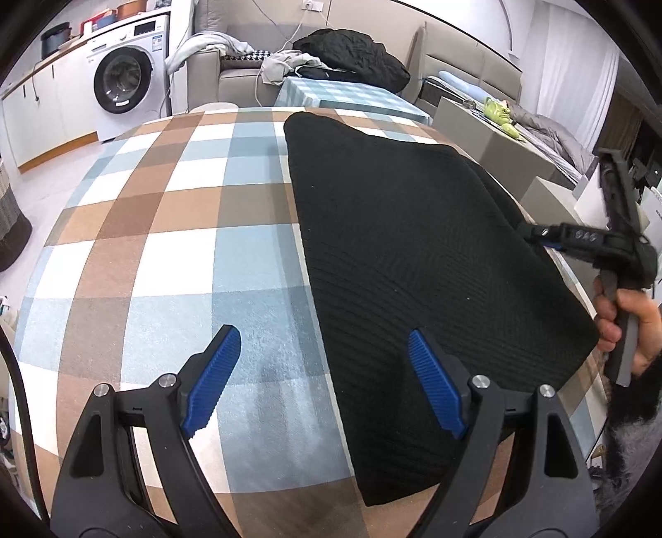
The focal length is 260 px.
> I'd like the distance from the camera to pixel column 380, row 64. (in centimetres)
157.2 centimetres
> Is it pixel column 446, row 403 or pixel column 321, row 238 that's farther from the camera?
pixel column 321, row 238
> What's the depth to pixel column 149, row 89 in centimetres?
133.4 centimetres
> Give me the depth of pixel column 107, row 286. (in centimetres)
16.4 centimetres
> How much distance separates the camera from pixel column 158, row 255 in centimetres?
19.7 centimetres
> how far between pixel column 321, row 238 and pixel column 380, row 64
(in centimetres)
211.6 centimetres
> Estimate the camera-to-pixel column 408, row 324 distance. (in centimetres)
17.8 centimetres
